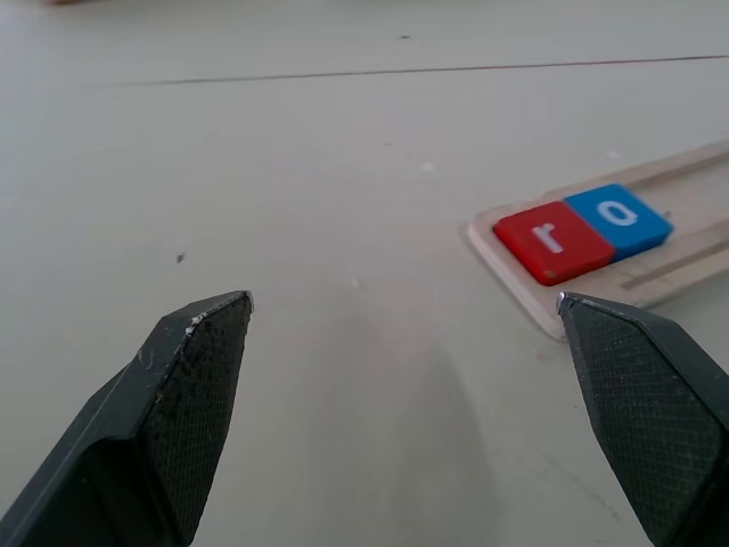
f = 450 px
In this picture, how far from the camera is the spot at (554, 251) (cm)?
16.4 cm
How far would I have to move to get from the spot at (529, 220) to the spot at (705, 153) in a straight line (cm)?
12.3 cm
Give me the range from the camera to the spot at (449, 390). In cm, please.
13.3 cm
Answer this for the image: the spot at (705, 153) closer to the camera than the spot at (527, 271)? (Y/N)
N
Next, the distance between the spot at (209, 448) and the spot at (554, 251). In cm, please.
13.6 cm
Tell me the distance between the spot at (527, 271) and the spot at (449, 390). In cm, please.
6.0 cm
does the camera sit more than 37 cm from the spot at (529, 220)
(Y/N)
N
